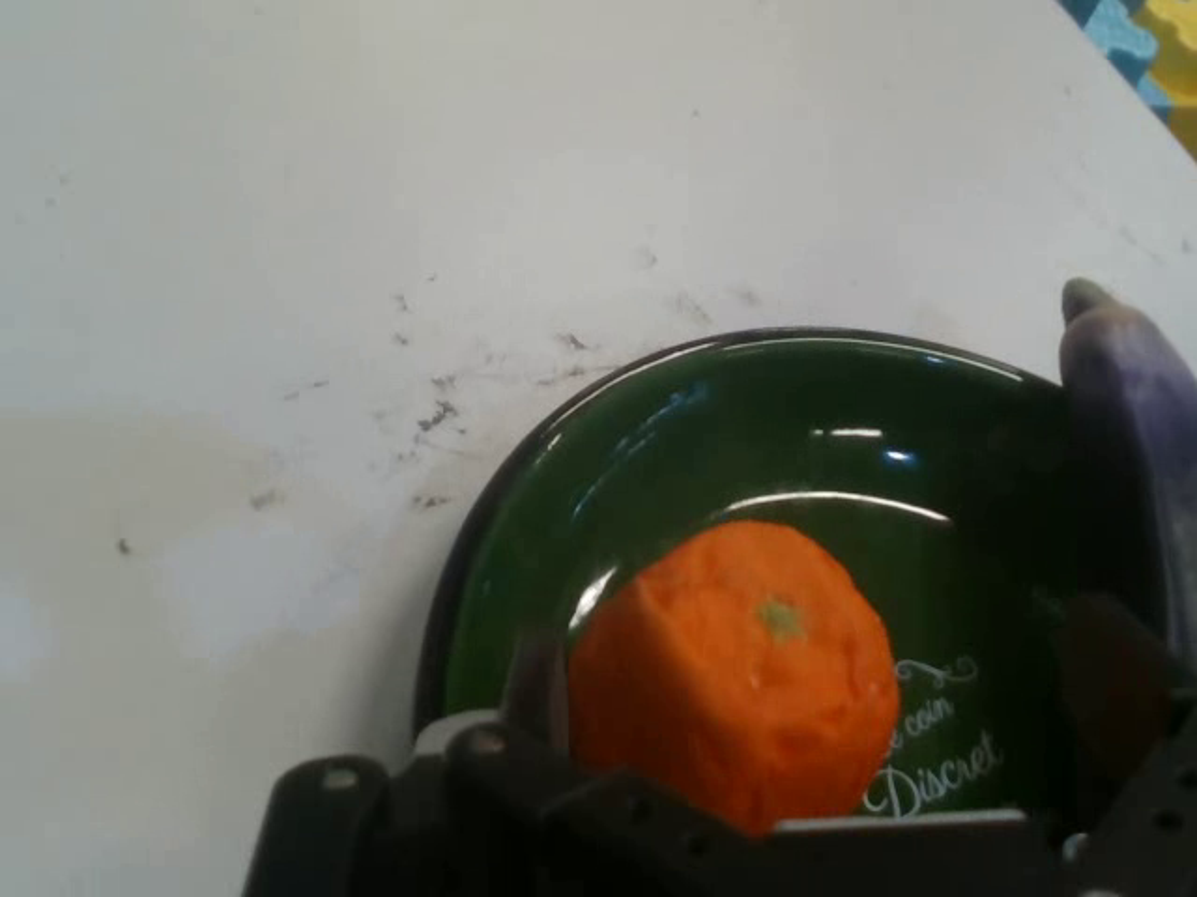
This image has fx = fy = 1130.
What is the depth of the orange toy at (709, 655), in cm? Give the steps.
True span: about 6.0 cm
Edge pixels: (598, 609), (895, 732)
Span in the image = sqrt((895 - 598)^2 + (732 - 609)^2) = 321 px
Distance from the camera = focal length * true span / span in the image = 1130 * 6.0 / 321 = 21.1 cm
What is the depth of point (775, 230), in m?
0.369
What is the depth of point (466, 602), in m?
0.222
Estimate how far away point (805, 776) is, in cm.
19.6
